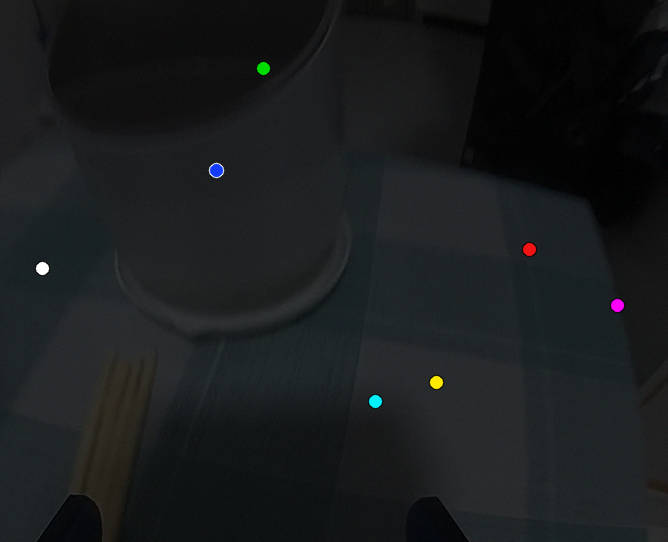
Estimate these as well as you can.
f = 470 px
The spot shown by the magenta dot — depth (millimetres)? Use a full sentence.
In this image, the depth of the spot shown by the magenta dot is roughly 226 millimetres.

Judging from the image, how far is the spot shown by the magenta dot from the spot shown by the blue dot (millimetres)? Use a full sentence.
As the crow flies, the spot shown by the magenta dot to the spot shown by the blue dot is 217 millimetres.

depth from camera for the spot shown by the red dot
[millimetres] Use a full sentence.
From the lens, the spot shown by the red dot is about 251 millimetres away.

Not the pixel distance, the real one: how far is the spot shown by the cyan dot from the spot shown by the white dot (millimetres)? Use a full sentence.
Taking depth into account, the spot shown by the cyan dot and the spot shown by the white dot are 192 millimetres apart.

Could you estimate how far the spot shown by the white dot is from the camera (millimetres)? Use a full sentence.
The picture puts the spot shown by the white dot at a depth of 224 millimetres.

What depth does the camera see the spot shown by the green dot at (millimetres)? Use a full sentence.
In camera coordinates, the spot shown by the green dot has a depth of 130 millimetres.

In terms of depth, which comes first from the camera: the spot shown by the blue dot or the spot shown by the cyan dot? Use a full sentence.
Of the spot shown by the blue dot and the spot shown by the cyan dot, the one in front from the camera's view is the spot shown by the blue dot.

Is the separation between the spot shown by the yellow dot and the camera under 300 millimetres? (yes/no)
yes

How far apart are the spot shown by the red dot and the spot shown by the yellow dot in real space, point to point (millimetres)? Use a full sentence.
The real-world distance between the spot shown by the red dot and the spot shown by the yellow dot is approximately 113 millimetres.

